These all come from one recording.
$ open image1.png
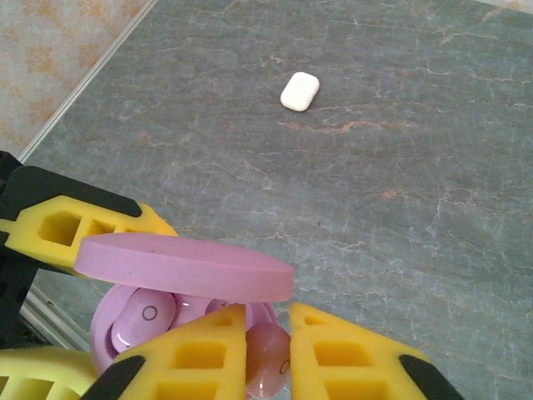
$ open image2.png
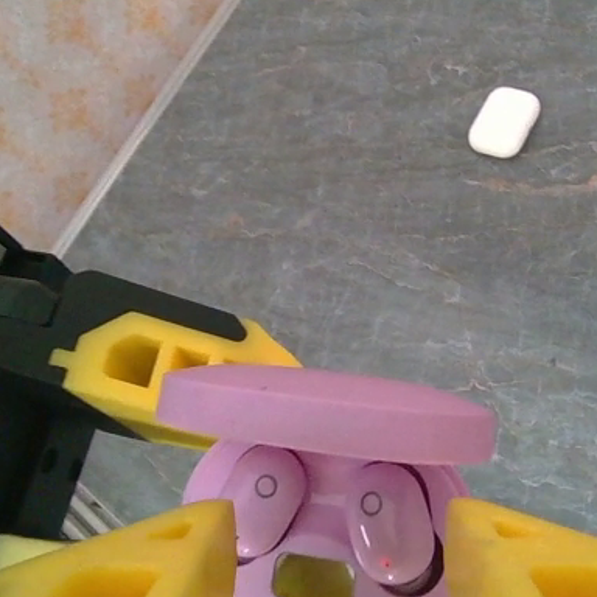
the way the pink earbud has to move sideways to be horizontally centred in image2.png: left.
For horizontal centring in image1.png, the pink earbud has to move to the right.
